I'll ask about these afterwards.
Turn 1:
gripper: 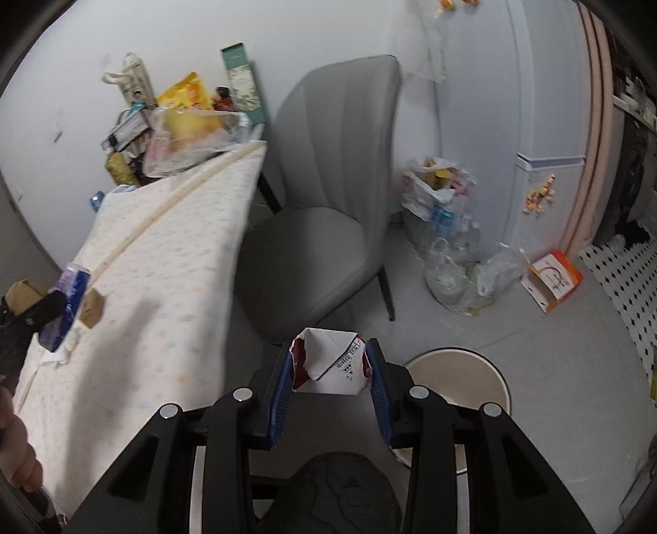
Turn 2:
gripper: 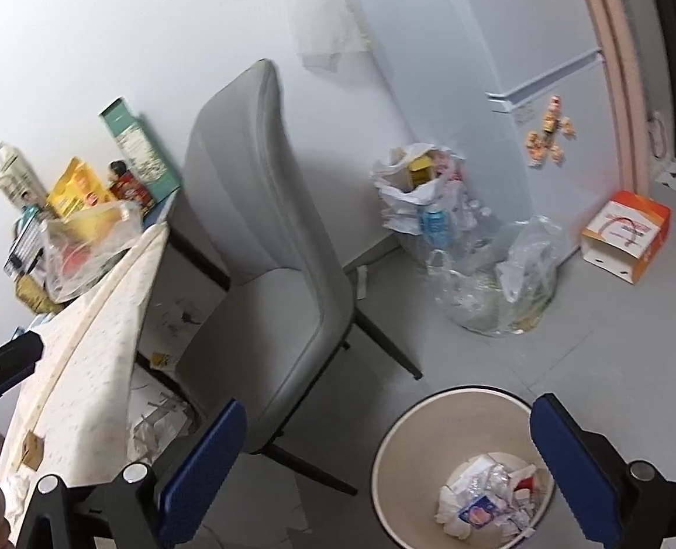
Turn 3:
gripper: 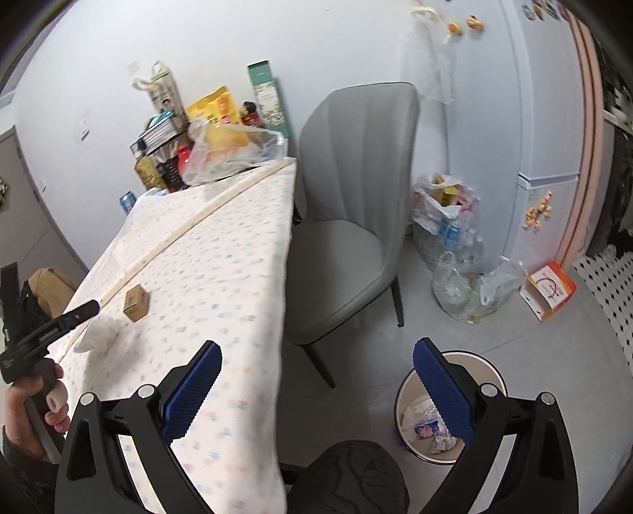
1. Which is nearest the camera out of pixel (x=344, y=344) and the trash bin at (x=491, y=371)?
the trash bin at (x=491, y=371)
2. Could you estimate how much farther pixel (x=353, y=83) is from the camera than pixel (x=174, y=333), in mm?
545mm
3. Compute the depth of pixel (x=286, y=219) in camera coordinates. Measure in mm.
366mm
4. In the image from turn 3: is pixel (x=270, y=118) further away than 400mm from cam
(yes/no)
yes
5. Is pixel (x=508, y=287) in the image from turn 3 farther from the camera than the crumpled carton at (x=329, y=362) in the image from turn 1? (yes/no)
yes
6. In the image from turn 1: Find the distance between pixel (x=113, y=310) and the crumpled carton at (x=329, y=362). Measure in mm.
298mm
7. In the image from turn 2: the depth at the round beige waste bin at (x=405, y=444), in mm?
466mm
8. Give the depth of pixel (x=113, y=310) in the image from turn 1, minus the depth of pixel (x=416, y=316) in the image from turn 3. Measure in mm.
-750mm
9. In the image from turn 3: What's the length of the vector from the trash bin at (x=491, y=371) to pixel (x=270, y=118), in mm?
1078mm
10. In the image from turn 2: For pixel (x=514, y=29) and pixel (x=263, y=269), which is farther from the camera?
pixel (x=263, y=269)
